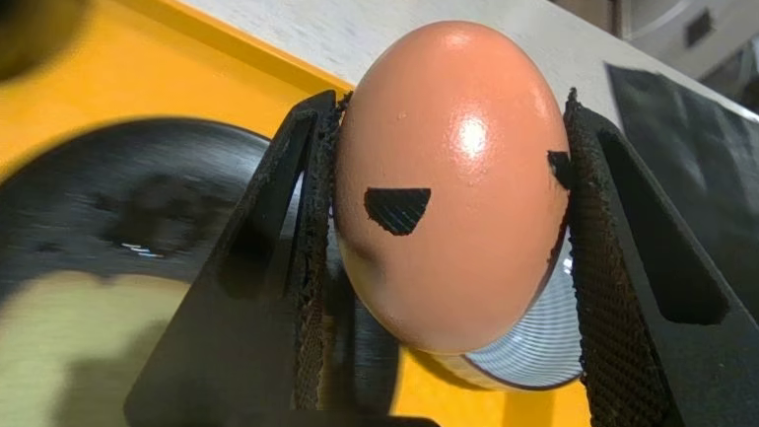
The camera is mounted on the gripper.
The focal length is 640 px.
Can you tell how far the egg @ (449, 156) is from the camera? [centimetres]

9.4 centimetres.

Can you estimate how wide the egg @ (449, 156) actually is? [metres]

0.038 metres.

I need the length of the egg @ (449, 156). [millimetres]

57 millimetres.

